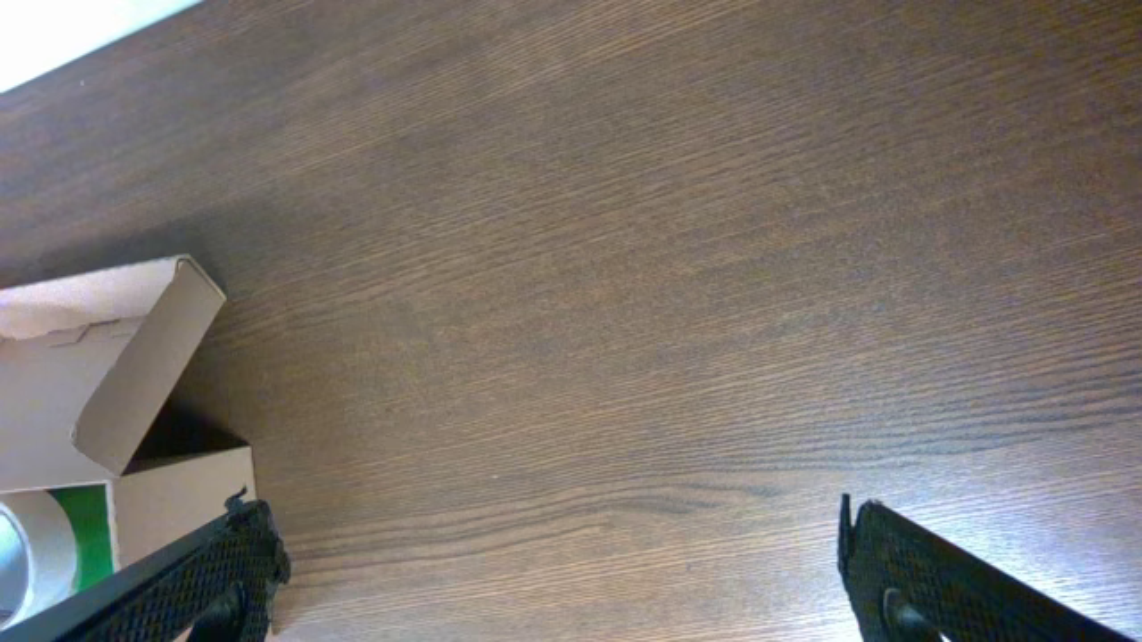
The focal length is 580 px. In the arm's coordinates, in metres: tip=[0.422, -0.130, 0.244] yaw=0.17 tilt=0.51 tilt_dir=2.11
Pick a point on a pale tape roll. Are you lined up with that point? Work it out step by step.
Pale tape roll: at (33, 510)
Spot straight below the gripper: (651, 396)
Error right in the picture ≈ -0.369 m
Error up in the picture ≈ -0.075 m
Picture right, in the arm's axes = (cos(yaw), sin(yaw)) = (cos(0.17), sin(0.17)) = (0.986, 0.169)
Picture up, in the arm's axes = (-sin(yaw), cos(yaw)) = (-0.169, 0.986)
Move = error right · picture right + error up · picture up = -0.369 · (0.986, 0.169) + (-0.075) · (-0.169, 0.986) = (-0.351, -0.136) m
Target = tip + move = (0.422, -0.130) + (-0.351, -0.136) = (0.071, -0.266) m
Distance to move = √((-0.351)² + (-0.136)²) = 0.376 m
Lined up (within 0.02 m)? 0.376 ≥ 0.02, so no
